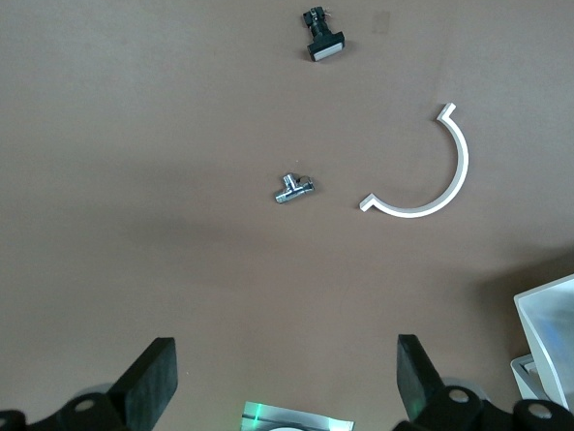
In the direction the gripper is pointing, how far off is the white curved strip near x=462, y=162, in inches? Ignoring sideways offset, the white curved strip near x=462, y=162 is ahead of the fingertips along the tool axis by 14.9 inches.
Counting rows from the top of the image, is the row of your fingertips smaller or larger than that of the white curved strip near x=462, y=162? The row number is larger for the fingertips.
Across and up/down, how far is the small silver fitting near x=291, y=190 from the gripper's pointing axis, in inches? The in-plane displacement from the gripper axis to the small silver fitting near x=291, y=190 amounts to 0.8 inches left and 1.8 inches up.
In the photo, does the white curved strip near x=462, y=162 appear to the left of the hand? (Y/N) N.
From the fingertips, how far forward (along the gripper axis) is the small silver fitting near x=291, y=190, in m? Moving straight along its axis, the tool tip reaches the level of the small silver fitting near x=291, y=190 after 0.389 meters.
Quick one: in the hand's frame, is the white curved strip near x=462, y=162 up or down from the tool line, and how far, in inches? The gripper's vertical error to the white curved strip near x=462, y=162, expressed in its own frame, is 3.4 inches up.
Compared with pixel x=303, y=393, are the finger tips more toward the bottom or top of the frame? The finger tips are closer to the top edge than pixel x=303, y=393.
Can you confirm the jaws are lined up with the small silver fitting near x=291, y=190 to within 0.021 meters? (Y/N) N.
